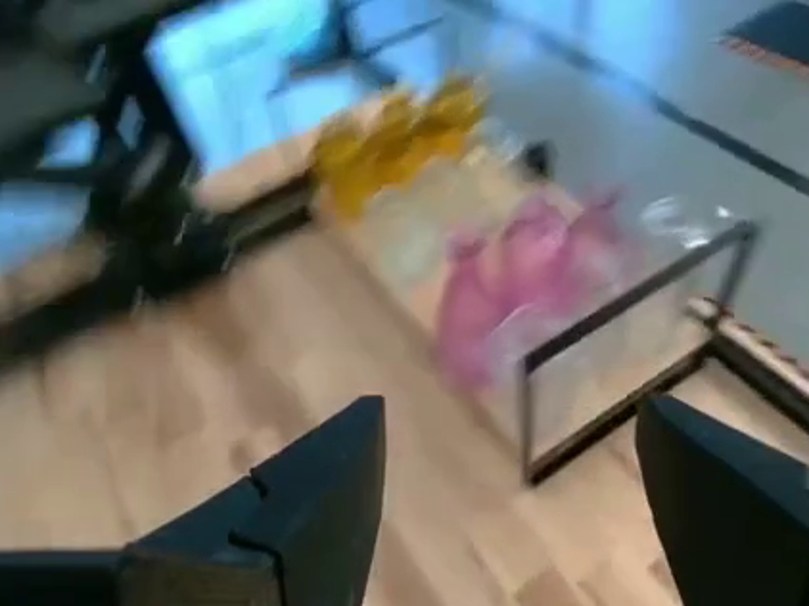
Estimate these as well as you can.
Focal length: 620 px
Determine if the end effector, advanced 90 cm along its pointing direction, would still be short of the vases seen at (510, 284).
Nope
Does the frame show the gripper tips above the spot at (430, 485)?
Yep
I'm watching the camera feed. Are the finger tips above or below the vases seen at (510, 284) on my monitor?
Below
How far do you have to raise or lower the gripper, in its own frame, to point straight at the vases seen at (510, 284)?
10.1 cm down
